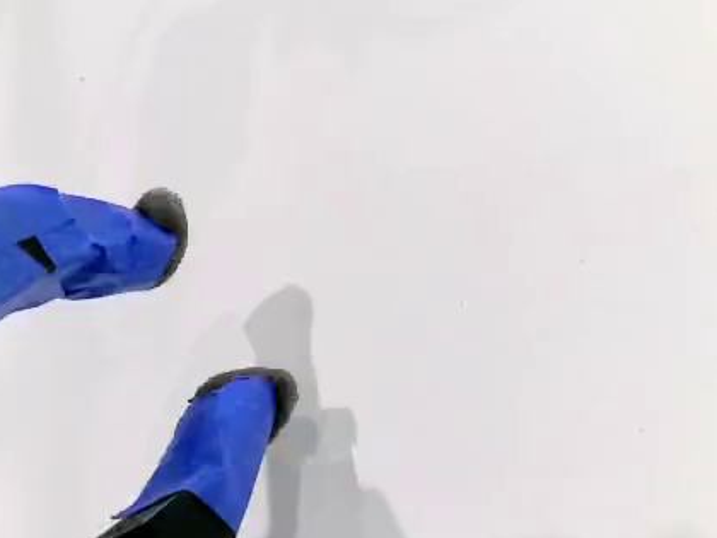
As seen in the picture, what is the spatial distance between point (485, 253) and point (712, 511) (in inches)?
1.95

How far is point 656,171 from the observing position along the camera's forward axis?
0.119 meters

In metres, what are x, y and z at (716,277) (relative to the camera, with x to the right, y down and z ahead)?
(0.050, 0.001, 0.112)

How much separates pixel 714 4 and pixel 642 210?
0.031 m

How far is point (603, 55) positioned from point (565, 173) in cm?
1.9

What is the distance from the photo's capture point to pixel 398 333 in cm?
13.0

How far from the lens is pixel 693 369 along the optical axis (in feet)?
0.368

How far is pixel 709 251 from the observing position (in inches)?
4.44

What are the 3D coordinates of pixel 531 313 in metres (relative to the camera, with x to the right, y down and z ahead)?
(0.027, 0.007, 0.123)

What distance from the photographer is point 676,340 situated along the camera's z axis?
0.114 meters

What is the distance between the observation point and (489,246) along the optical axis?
127 mm

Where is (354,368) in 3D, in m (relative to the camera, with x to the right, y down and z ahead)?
(-0.001, 0.017, 0.133)

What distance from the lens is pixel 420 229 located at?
0.130 m

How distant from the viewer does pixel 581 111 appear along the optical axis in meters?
0.126

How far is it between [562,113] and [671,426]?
0.167ft

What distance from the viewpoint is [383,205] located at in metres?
0.133

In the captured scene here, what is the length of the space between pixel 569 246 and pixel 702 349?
24mm

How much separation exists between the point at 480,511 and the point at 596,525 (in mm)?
18
